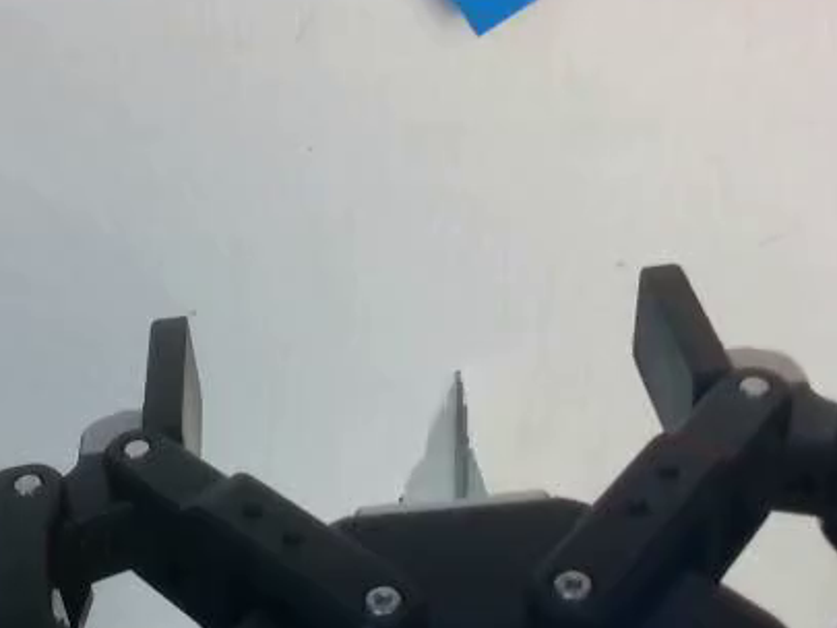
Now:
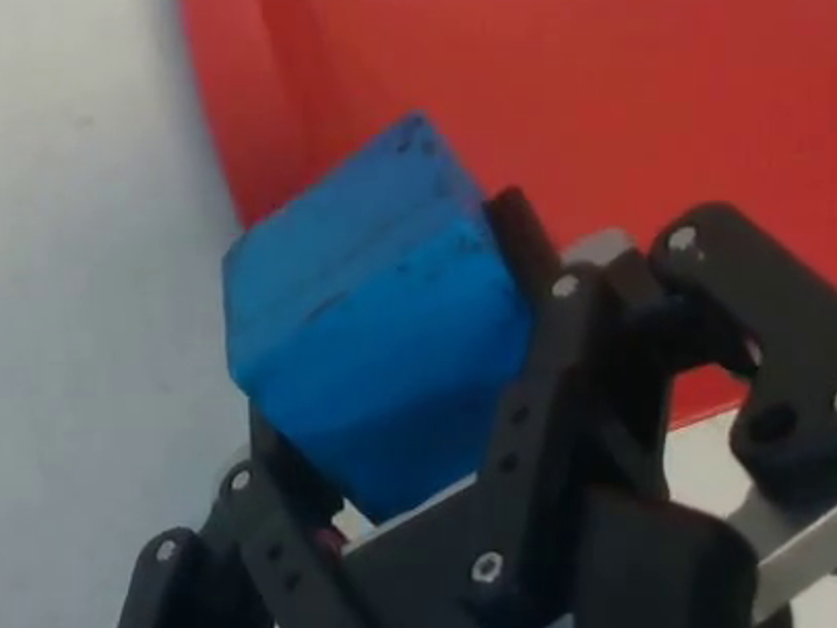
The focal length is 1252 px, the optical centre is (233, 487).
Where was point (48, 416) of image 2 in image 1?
out of view
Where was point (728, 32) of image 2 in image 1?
out of view
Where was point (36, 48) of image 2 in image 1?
out of view
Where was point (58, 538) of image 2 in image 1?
out of view
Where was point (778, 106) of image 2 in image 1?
out of view
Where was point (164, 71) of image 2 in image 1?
out of view
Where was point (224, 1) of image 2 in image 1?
out of view
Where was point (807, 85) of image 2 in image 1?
out of view
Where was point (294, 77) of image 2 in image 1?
out of view
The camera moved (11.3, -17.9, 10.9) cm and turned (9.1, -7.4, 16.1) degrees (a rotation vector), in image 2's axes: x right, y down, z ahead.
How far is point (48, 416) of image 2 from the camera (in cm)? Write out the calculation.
Match in image 1: out of view, so can't triangulate
Depth by eye: about 40.2 cm
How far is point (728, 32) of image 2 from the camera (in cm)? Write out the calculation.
Match in image 1: out of view, so can't triangulate
Depth by eye: about 33.9 cm
